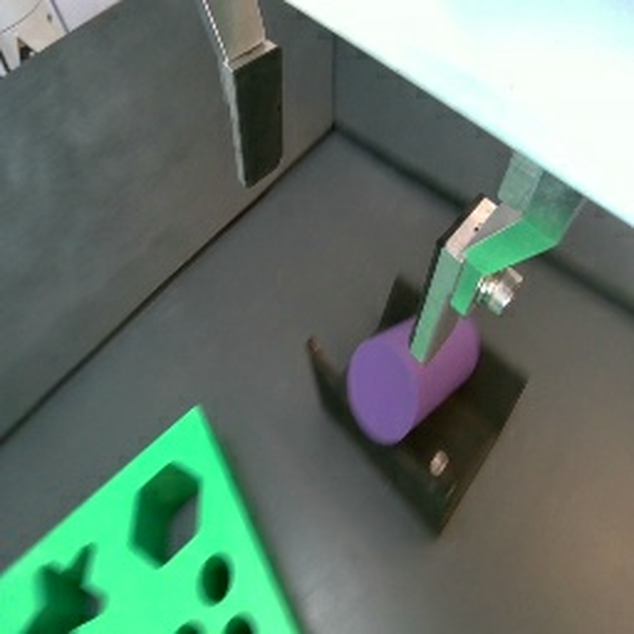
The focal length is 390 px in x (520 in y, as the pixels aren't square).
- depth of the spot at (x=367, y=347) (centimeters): 24.2
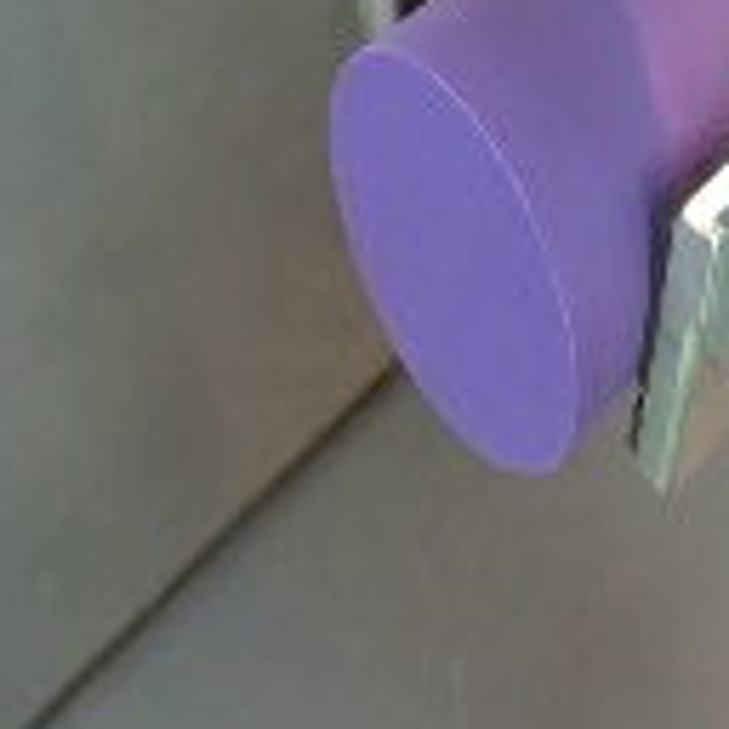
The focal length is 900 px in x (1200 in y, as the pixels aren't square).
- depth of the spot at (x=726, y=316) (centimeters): 10.6
